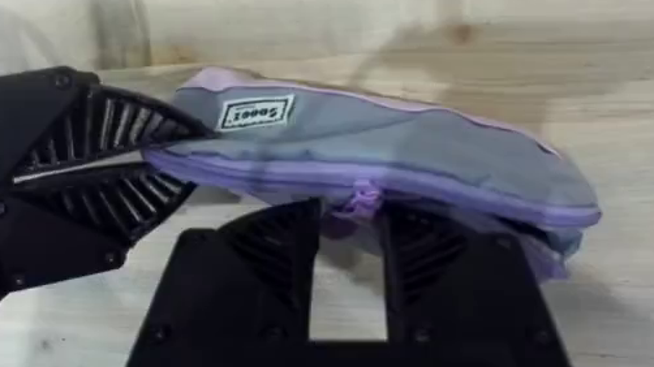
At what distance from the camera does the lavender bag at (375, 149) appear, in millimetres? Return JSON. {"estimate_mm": 204}
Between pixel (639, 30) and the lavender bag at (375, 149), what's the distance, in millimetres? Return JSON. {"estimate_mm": 160}
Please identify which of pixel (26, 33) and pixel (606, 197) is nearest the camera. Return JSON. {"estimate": "pixel (606, 197)"}
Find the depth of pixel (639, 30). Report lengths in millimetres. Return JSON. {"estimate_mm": 241}
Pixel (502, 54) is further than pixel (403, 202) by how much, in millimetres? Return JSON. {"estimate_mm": 61}
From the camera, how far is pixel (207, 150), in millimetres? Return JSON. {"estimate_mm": 209}
